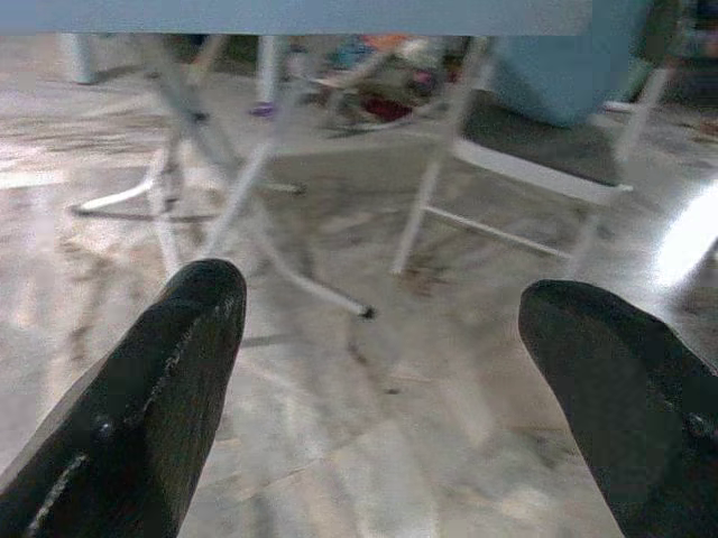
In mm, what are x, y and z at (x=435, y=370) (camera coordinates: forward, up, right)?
(988, -220, 164)

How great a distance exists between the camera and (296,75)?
642 millimetres

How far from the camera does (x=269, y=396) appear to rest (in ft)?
2.878

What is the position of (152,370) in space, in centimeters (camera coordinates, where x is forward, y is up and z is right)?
(6.1, -1.4, -2.8)

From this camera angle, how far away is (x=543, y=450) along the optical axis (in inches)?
36.21

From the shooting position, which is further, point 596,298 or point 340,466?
point 340,466

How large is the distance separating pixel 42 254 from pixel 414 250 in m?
0.890

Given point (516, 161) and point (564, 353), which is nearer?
point (564, 353)

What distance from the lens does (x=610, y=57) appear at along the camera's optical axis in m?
0.974

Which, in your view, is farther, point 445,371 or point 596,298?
point 445,371

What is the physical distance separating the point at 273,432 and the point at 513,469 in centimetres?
46.9

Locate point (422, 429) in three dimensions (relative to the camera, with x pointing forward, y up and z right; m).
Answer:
(0.891, -0.316, 0.121)

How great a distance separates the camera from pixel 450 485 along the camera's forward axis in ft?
2.731

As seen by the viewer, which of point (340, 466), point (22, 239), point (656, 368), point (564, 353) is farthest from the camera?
point (22, 239)

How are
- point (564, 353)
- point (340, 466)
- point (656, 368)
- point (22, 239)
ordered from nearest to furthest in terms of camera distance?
point (656, 368) < point (564, 353) < point (340, 466) < point (22, 239)

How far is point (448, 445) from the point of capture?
88.1 cm

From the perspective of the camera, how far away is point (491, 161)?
922 mm

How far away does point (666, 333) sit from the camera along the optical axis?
0.071m

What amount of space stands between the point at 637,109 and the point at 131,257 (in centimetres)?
121.8

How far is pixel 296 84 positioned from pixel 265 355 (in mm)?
537

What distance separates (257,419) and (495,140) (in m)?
0.730

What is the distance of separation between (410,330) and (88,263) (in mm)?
742

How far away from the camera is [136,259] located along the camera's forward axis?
3.428 ft
